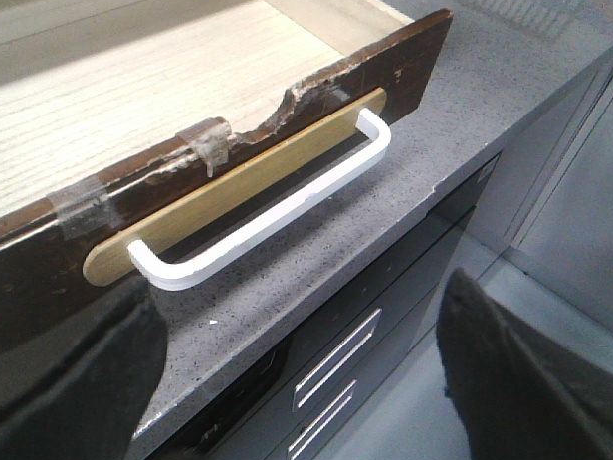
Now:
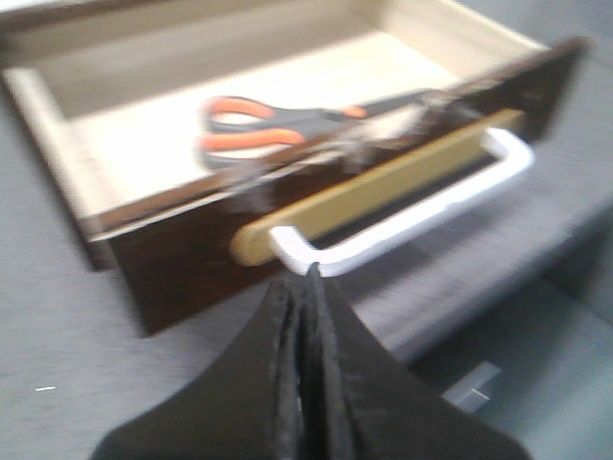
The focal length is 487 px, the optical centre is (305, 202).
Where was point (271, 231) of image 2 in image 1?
[125, 247]
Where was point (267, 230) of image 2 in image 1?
[117, 247]
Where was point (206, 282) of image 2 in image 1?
[55, 310]
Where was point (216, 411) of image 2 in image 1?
on the gripper
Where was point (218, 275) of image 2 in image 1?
[68, 300]
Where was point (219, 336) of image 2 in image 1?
hidden
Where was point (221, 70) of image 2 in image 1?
[67, 49]
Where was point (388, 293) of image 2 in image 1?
[275, 270]
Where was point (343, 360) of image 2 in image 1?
on the gripper
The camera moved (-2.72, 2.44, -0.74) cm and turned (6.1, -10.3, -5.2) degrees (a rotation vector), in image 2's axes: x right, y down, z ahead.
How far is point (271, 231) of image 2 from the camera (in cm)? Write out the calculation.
Match in image 1: (125, 247)
Lens distortion: small
With the camera's turn undone = (125, 247) rotated by (-6.1, 10.3, 5.2) degrees = (212, 284)
Disparity in x = 212 - 271 = -59 px
Pixels from centre = 212 - 305 = -93 px
Depth = (focal length * move right - pixels from centre * move ahead) / disparity = (487 * (-2.72) - (-93) * (-0.74)) / (-59) = (-1324.64 - 68.82) / (-59) = -1393.46 / (-59) = 23.6 cm
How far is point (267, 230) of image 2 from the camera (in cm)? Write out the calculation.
Match in image 1: (117, 247)
Lens distortion: small
With the camera's turn undone = (117, 247) rotated by (-6.1, 10.3, 5.2) degrees = (205, 284)
Disparity in x = 205 - 267 = -62 px
Pixels from centre = 205 - 305 = -100 px
Depth = (focal length * move right - pixels from centre * move ahead) / disparity = (487 * (-2.72) - (-100) * (-0.74)) / (-62) = (-1324.64 - 74) / (-62) = -1398.64 / (-62) = 22.6 cm
